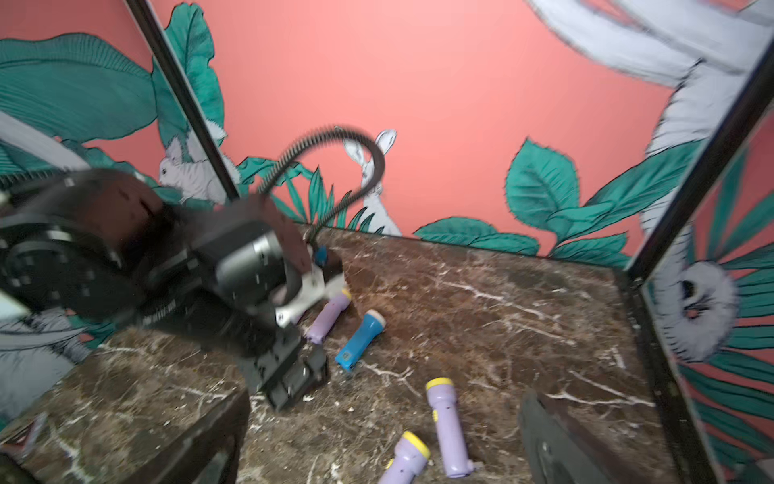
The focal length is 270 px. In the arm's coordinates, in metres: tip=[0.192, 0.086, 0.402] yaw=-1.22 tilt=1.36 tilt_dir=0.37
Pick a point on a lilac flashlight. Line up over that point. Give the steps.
Lilac flashlight: at (442, 397)
Going straight down, the gripper lands: below the picture
Offset right in the picture ≈ 0.055 m
Offset up in the picture ≈ 0.159 m
Picture right, in the arm's axes = (cos(yaw), sin(yaw)) = (cos(-1.22), sin(-1.22)) = (0.344, -0.939)
Picture up, in the arm's axes = (-sin(yaw), cos(yaw)) = (0.939, 0.344)
Move = offset right × picture right + offset up × picture up = 0.055 × (0.344, -0.939) + 0.159 × (0.939, 0.344) = (0.168, 0.003) m
New position = tip + move = (0.192, 0.086) + (0.168, 0.003) = (0.360, 0.089) m
Distance to move = √(0.168² + 0.003²) = 0.168 m
Lined up before moving (within 0.02 m)? 0.168 ≥ 0.02, so no
